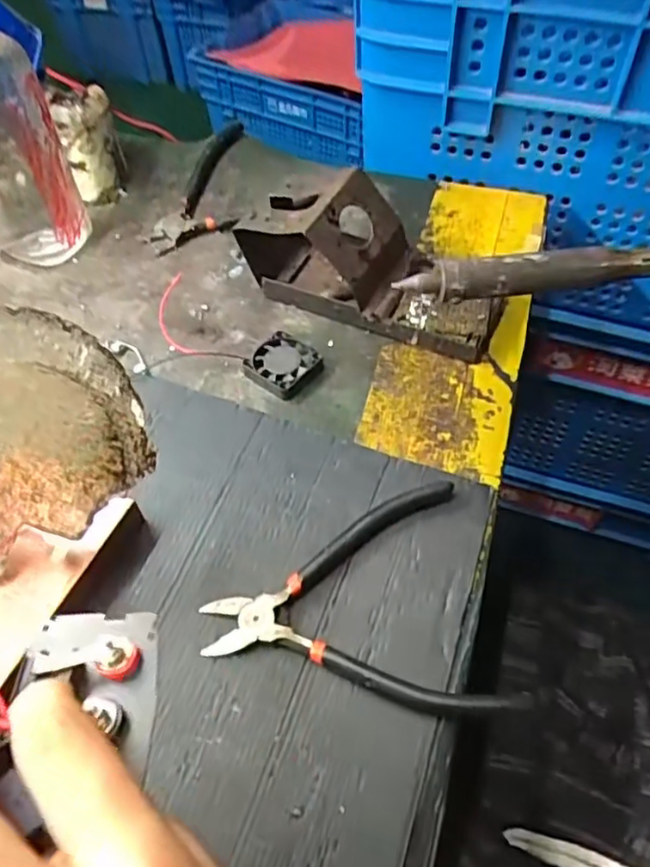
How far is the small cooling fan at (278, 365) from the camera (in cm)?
43.1
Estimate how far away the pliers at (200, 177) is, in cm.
52.6
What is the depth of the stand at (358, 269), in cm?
43.8
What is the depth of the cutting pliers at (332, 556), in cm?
32.6
